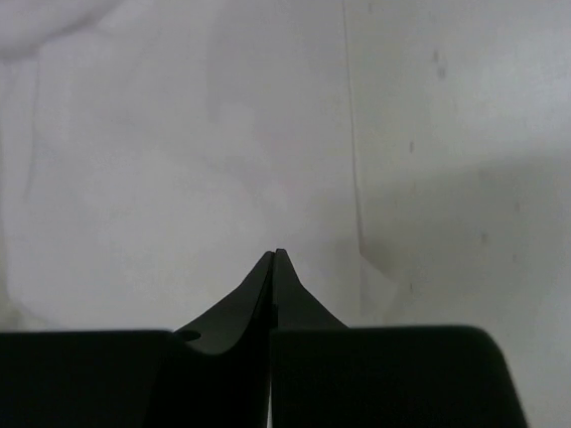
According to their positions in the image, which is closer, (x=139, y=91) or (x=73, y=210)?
(x=139, y=91)

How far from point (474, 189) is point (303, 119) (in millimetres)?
96

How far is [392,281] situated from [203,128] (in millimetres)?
148

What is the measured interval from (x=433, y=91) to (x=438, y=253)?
0.256 feet

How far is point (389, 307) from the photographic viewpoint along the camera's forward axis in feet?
0.691

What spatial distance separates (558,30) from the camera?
15.8 cm

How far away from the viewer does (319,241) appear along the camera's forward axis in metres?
0.225

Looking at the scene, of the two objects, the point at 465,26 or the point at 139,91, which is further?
the point at 139,91

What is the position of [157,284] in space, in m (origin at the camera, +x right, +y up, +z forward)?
(-0.095, -0.052, 0.296)

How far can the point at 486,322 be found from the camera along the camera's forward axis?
0.188 metres

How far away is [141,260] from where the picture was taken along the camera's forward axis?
0.300 meters

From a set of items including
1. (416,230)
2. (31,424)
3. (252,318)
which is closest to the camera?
(31,424)

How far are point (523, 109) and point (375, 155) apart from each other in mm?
68

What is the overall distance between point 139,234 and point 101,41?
0.145 metres

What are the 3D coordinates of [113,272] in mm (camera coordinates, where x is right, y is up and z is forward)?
(-138, -47, 319)

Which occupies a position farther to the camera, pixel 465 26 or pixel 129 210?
pixel 129 210

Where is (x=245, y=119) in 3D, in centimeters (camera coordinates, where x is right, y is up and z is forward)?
(-2.4, 5.7, 23.8)

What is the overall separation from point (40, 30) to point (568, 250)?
0.395m

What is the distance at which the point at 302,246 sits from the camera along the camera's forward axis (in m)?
0.231

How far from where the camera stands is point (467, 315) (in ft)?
0.629

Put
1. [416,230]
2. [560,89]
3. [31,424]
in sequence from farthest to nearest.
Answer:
[416,230] → [560,89] → [31,424]

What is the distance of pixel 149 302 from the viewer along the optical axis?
0.303 meters

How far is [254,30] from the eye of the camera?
226 mm
